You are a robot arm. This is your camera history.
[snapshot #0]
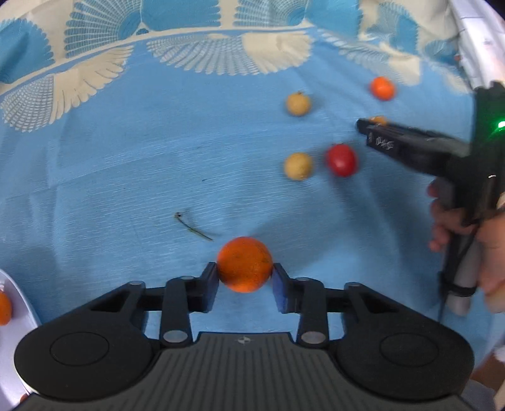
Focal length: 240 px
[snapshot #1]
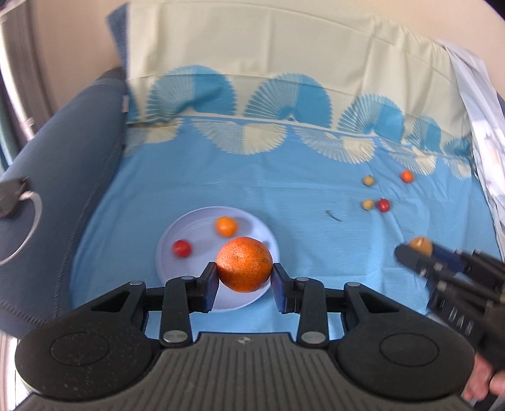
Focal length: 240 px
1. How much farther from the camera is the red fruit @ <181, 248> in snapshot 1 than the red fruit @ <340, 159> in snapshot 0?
16.3 centimeters
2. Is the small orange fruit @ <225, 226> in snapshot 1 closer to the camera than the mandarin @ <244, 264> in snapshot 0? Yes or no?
no
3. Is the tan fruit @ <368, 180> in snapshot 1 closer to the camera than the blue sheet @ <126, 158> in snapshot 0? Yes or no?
no
